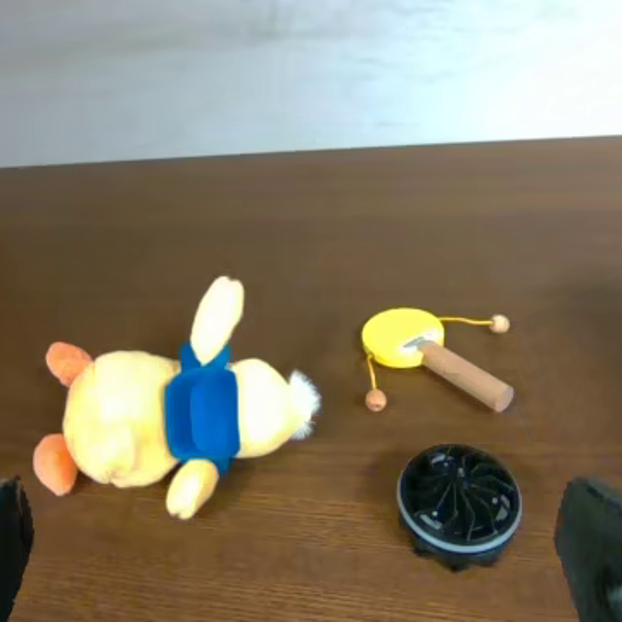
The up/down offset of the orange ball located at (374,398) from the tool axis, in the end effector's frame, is 109 mm down.
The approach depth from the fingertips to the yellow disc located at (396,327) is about 237 mm.
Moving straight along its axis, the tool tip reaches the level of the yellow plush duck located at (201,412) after 144 mm.
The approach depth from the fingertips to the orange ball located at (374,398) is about 190 mm.
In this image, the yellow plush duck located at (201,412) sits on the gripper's left.
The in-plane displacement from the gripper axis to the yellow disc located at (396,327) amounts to 61 mm to the right and 88 mm down.
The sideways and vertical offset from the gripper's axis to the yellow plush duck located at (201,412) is 44 mm to the left and 84 mm down.
